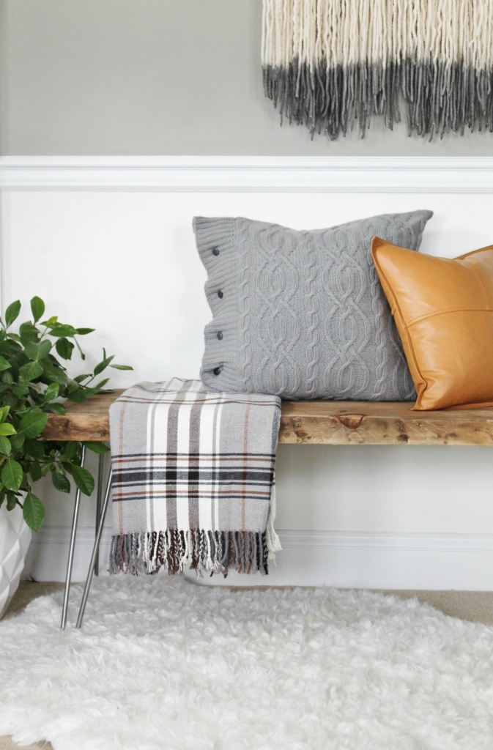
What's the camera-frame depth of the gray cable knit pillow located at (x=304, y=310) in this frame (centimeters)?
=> 186.3 cm.
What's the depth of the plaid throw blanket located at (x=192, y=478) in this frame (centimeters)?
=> 172.1 cm.
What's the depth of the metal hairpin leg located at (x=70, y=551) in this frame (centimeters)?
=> 189.2 cm.
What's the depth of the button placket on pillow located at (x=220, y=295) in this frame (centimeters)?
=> 197.8 cm.
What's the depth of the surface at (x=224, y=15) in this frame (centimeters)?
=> 212.9 cm.
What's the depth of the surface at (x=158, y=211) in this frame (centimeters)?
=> 217.8 cm.
